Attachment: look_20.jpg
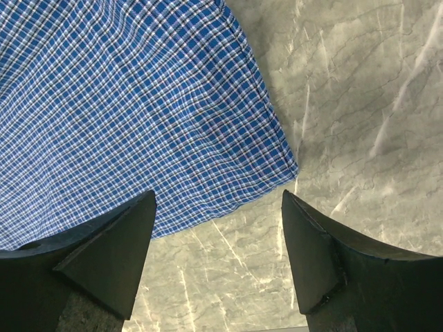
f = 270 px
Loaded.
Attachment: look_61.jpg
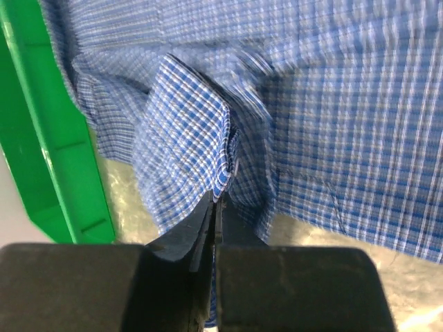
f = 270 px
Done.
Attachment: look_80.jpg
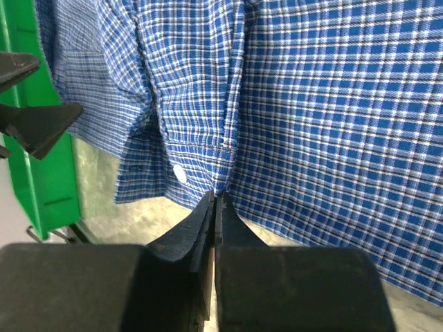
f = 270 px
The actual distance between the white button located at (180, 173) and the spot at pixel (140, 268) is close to 14.4 centimetres.
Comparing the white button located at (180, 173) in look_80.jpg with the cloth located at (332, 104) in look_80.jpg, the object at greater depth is the white button.
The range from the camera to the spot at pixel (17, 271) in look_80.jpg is 3.2 centimetres.
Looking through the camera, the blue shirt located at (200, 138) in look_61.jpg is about 17.4 centimetres away.
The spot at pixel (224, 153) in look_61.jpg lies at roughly 15.0 centimetres from the camera.
